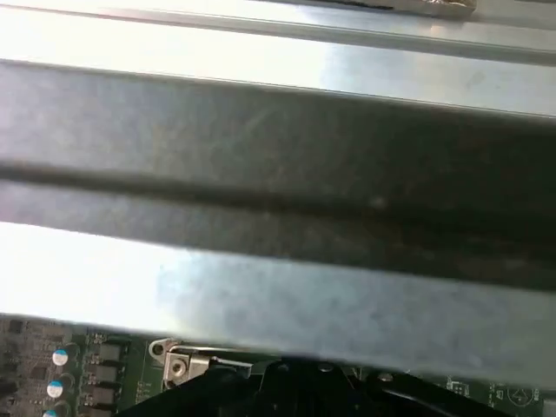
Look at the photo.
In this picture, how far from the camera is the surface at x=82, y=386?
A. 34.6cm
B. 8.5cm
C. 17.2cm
C
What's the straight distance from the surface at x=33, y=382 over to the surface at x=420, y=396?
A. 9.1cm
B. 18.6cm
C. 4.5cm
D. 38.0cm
B
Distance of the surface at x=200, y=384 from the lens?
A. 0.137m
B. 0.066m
A
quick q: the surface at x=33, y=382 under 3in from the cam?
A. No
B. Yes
A
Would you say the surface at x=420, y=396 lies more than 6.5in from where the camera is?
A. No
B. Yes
A
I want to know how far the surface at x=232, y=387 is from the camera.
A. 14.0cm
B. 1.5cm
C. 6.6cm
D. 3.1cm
A
